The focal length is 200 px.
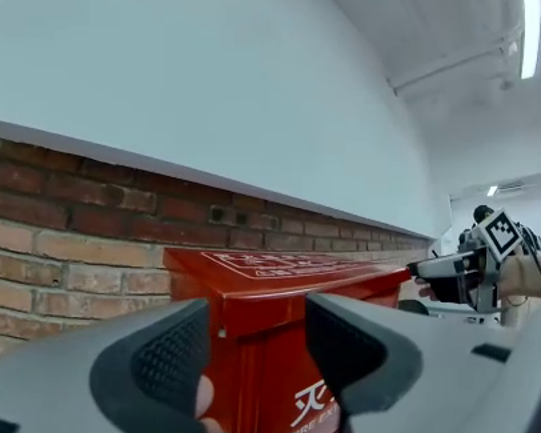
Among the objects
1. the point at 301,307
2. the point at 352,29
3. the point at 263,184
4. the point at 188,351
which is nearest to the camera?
the point at 188,351

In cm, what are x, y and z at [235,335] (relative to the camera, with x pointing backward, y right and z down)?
(-11.8, -2.2, 7.6)

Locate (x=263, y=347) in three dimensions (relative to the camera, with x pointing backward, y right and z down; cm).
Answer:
(-13.2, -0.4, 9.3)

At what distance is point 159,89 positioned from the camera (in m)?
0.292

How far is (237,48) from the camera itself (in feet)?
1.362

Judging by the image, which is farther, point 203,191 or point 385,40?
point 385,40

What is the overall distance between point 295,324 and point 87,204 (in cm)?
42.9

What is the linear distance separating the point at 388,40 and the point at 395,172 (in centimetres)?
140.2

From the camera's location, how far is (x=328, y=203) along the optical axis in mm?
599

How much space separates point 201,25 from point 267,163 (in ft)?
1.264

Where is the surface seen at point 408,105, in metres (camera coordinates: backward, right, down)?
(-2.125, 1.831, -1.405)

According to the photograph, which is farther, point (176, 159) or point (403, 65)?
point (403, 65)

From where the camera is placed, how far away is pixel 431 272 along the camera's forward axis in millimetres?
260

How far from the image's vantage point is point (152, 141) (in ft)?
0.943

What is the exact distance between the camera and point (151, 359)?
64 millimetres

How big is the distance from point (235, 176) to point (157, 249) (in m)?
0.236

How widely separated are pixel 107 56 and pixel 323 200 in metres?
0.613

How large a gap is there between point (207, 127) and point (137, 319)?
36.1cm

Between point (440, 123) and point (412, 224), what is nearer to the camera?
point (412, 224)

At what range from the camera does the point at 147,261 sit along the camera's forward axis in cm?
38.9

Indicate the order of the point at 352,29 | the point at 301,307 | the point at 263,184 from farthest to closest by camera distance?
the point at 352,29 > the point at 263,184 > the point at 301,307

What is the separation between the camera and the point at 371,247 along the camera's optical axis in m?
1.107

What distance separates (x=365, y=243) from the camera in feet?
3.479
